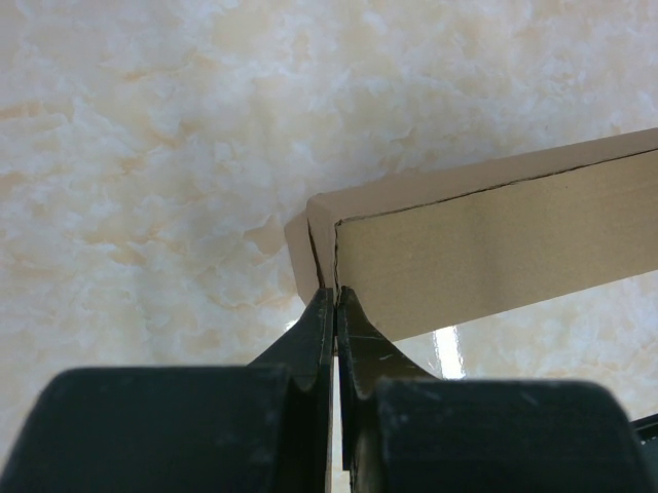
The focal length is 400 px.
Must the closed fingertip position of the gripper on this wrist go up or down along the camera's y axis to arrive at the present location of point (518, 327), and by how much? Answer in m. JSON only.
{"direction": "down", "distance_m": 0.055}

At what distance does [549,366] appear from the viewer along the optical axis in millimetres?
374

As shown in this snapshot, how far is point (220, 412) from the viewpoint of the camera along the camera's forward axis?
0.105 ft

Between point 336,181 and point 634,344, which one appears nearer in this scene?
point 336,181

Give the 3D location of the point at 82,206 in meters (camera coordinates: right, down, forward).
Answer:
(-0.198, -0.032, 0.314)

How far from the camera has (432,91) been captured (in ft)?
1.193

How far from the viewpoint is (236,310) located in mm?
330

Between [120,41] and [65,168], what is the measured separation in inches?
4.43

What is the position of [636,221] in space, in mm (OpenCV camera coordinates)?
(136, -12, 178)

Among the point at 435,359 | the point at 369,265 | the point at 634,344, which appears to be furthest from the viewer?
the point at 634,344

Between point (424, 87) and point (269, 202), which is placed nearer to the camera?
point (269, 202)

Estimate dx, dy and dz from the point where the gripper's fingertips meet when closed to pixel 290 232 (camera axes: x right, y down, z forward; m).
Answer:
(-0.038, -0.031, 0.188)

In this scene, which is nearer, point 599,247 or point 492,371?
point 599,247

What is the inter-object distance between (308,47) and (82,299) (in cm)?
27.9

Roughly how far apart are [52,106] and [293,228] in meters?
0.212

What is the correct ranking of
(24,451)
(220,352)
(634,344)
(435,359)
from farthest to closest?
(634,344), (435,359), (220,352), (24,451)

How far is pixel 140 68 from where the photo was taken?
0.324 meters

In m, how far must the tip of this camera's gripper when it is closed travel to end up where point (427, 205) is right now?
0.053

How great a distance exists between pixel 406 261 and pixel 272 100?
23.4cm

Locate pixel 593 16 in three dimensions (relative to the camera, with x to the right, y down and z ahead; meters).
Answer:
(0.257, -0.228, 0.393)

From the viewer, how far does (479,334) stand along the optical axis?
363 millimetres

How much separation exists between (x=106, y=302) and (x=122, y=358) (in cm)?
4.7

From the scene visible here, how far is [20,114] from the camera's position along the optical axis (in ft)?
1.013

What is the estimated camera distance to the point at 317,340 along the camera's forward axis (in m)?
0.094

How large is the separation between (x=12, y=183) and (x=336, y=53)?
281 mm

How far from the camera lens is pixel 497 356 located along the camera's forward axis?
0.365m

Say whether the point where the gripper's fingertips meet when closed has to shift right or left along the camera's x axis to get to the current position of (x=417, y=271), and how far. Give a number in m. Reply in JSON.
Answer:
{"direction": "right", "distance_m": 0.033}
